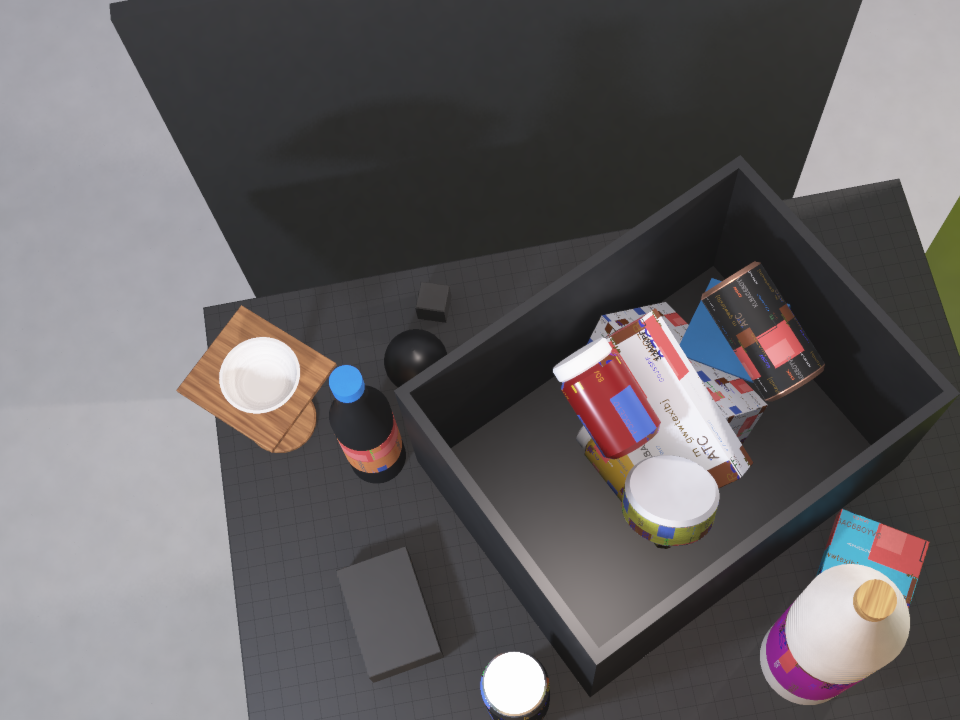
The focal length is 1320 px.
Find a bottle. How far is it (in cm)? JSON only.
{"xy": [835, 634], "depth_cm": 104.7}
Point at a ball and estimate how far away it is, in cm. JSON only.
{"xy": [411, 355], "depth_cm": 136.1}
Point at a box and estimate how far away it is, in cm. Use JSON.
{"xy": [389, 614], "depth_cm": 129.4}
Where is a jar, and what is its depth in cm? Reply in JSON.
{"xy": [607, 399], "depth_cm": 117.4}
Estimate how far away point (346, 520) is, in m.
1.370
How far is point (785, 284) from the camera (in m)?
1.313
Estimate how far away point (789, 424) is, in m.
1.379
